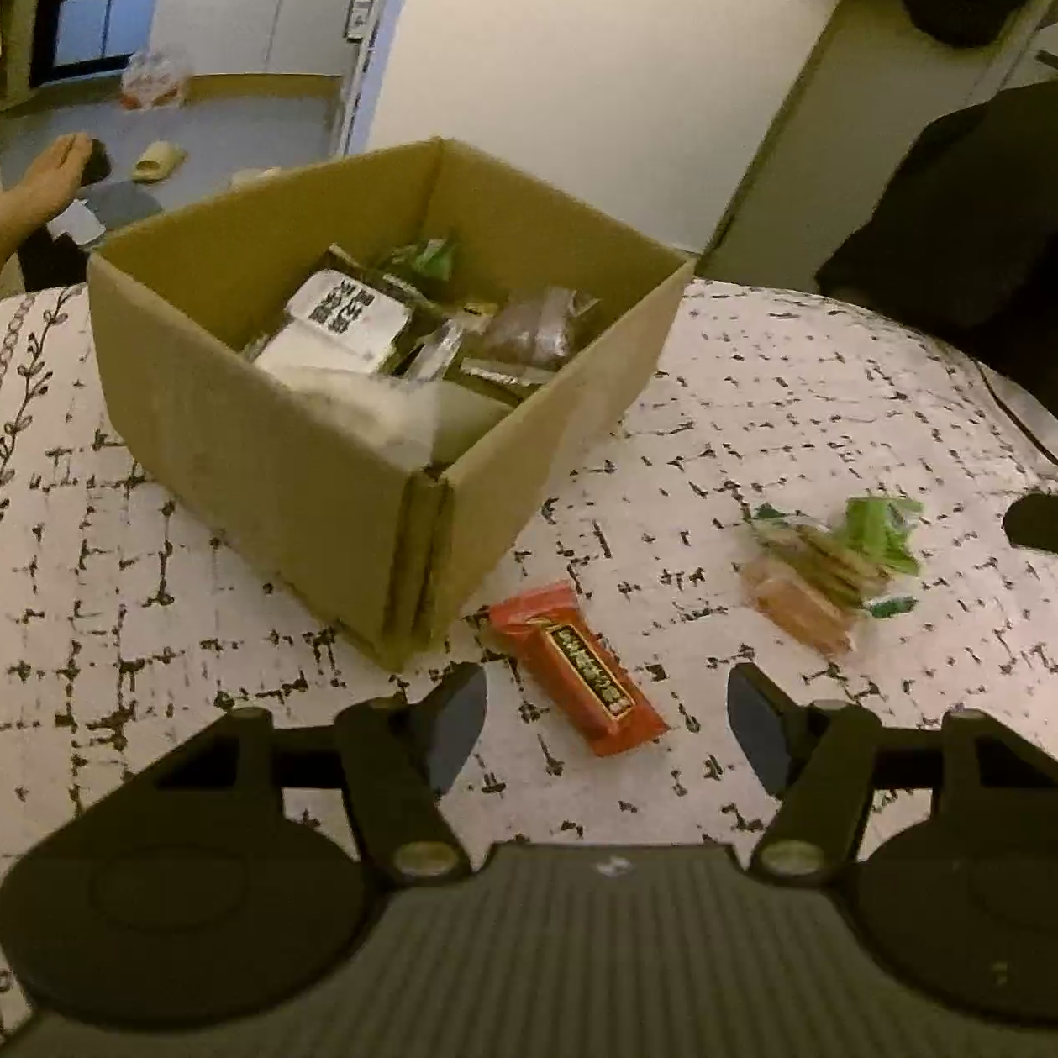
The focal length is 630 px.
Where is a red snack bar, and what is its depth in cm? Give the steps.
Location: (549, 634)
Edges: (522, 593), (629, 748)
Span in the image = √((629 - 522)² + (748 - 593)²) = 188 px
Actual span ≈ 6.4 cm
Depth = focal length · actual span / span in the image = 630 · 6.4 / 188 = 21.4 cm
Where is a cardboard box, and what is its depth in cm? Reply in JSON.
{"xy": [386, 547], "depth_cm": 13.8}
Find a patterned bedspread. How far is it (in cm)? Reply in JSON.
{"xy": [101, 627], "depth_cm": 15.6}
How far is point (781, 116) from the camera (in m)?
1.210
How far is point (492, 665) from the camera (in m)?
0.204
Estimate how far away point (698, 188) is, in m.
1.337
